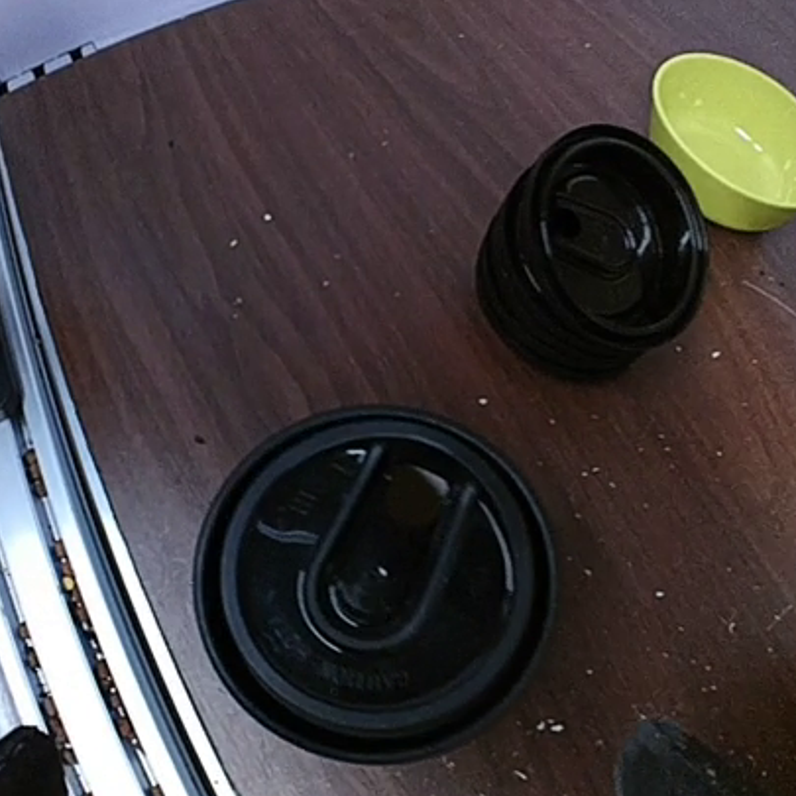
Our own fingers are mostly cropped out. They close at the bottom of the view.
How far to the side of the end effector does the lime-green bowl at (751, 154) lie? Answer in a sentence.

The TCP must translate sideways to align with the lime-green bowl, by 24.8 cm right.

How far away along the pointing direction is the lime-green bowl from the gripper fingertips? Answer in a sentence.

The approach depth from the fingertips to the lime-green bowl is about 29.4 cm.

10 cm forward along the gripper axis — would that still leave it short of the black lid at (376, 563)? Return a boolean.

False

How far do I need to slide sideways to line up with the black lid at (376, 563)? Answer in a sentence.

The lateral move that lines the hand up with the black lid at (376, 563) is 0.8 cm right.

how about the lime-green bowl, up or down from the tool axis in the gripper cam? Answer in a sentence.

In the gripper's camera frame, the direction toward the lime-green bowl is up.

